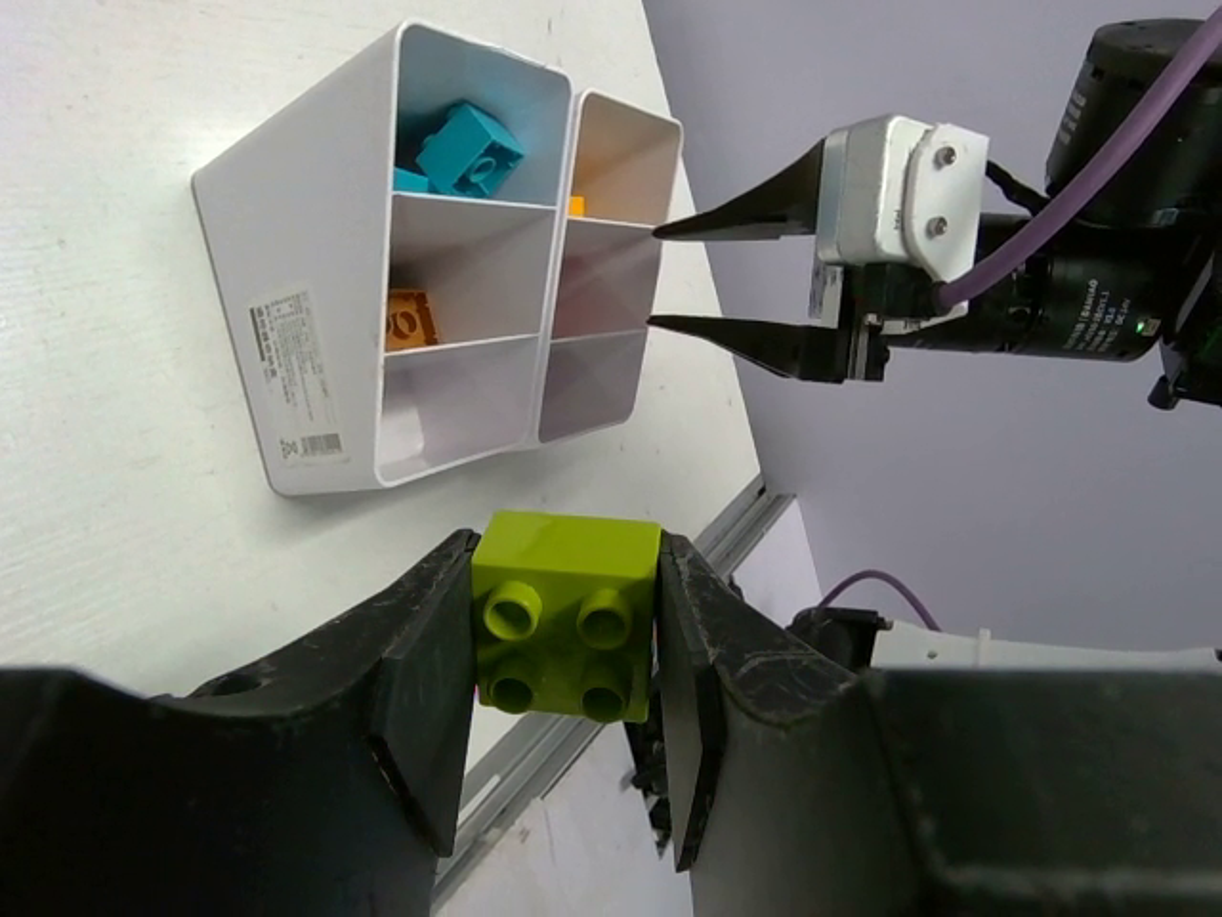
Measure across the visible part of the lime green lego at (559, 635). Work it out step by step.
Real size ≈ 3.5 cm
Edges: (554, 712), (568, 516)
Size in the image = √((568 - 554)² + (712 - 516)²) = 196 px
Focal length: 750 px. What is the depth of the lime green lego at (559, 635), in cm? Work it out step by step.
Distance = focal length · real size / size in the image = 750 · 3.5 / 196 = 13.4 cm
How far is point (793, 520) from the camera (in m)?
0.804
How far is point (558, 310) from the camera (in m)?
0.445
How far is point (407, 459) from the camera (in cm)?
37.7
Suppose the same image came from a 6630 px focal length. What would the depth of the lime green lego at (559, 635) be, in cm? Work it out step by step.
Distance = focal length · real size / size in the image = 6630 · 3.5 / 196 = 118.4 cm
